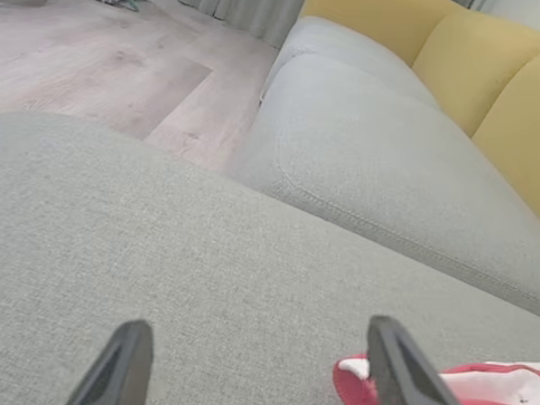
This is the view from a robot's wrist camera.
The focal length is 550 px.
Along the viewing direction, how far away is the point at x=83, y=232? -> 0.332 m.
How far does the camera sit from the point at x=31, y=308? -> 0.258 m.
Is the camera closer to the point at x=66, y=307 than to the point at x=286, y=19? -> Yes.
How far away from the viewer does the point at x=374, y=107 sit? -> 1.169 m.
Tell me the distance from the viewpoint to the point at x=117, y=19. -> 2.470 m.
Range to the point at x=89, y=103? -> 1.539 m.
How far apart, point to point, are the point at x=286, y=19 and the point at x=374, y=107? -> 2.653 m.
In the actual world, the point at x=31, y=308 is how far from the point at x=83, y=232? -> 0.081 m.
